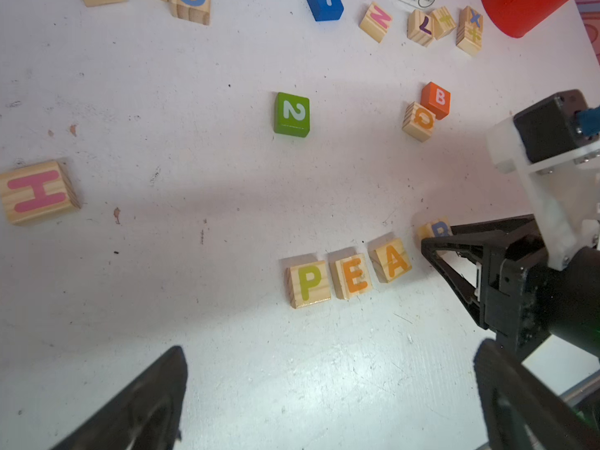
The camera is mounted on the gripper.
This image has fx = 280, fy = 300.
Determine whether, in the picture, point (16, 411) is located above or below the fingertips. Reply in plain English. Point (16, 411) appears below the fingertips in the picture.
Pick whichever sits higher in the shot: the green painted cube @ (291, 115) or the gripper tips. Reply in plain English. The green painted cube @ (291, 115) is higher in the shot.
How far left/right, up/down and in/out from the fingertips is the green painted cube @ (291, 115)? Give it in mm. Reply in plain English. Looks like 24 millimetres left, 45 millimetres up and 186 millimetres forward.
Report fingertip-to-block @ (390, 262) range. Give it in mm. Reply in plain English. My estimate: 163 millimetres.
